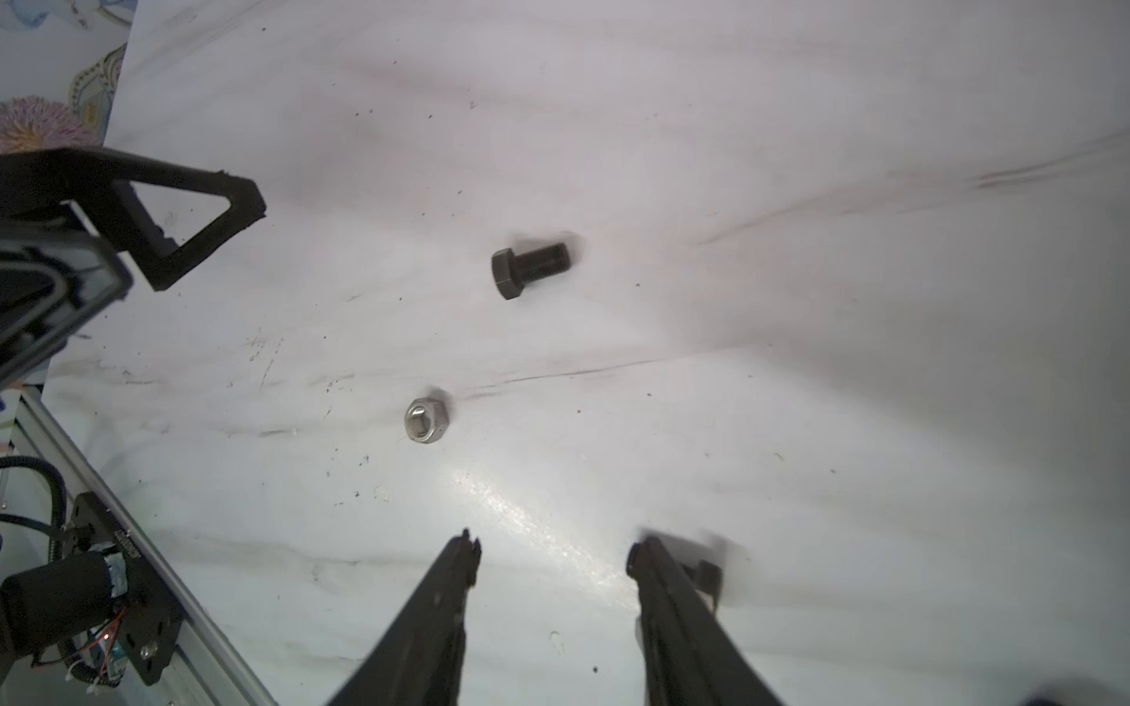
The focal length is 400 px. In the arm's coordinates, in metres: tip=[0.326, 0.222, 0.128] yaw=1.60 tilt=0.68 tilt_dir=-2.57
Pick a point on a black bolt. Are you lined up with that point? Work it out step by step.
Black bolt: pixel (524, 268)
Going straight down, the gripper lands at: (634, 462)
Error right in the image ~ -0.052 m
Error up in the image ~ 0.095 m
Image right, in the arm's axes = (cos(yaw), sin(yaw)) = (cos(1.60), sin(1.60)) = (-0.029, 1.000)
Image up, in the arm's axes = (-sin(yaw), cos(yaw)) = (-1.000, -0.029)
Move = error right * image right + error up * image up = -0.052 * (-0.029, 1.000) + 0.095 * (-1.000, -0.029) = (-0.093, -0.055) m
Goal = tip + move = (0.326, 0.222) + (-0.093, -0.055) = (0.233, 0.167) m
Length of the move = sqrt((-0.093)**2 + (-0.055)**2) = 0.108 m
Lined up (within 0.02 m)? 0.108 >= 0.02, so no
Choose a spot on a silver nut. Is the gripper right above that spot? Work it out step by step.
Silver nut: pixel (425, 418)
Going straight down, the gripper lands at: (634, 462)
Error right in the image ~ -0.125 m
Error up in the image ~ 0.018 m
Image right, in the arm's axes = (cos(yaw), sin(yaw)) = (cos(1.60), sin(1.60)) = (-0.029, 1.000)
Image up, in the arm's axes = (-sin(yaw), cos(yaw)) = (-1.000, -0.029)
Move = error right * image right + error up * image up = -0.125 * (-0.029, 1.000) + 0.018 * (-1.000, -0.029) = (-0.014, -0.126) m
Goal = tip + move = (0.326, 0.222) + (-0.014, -0.126) = (0.312, 0.096) m
Length of the move = sqrt((-0.014)**2 + (-0.126)**2) = 0.127 m
Lined up (within 0.02 m)? 0.127 >= 0.02, so no
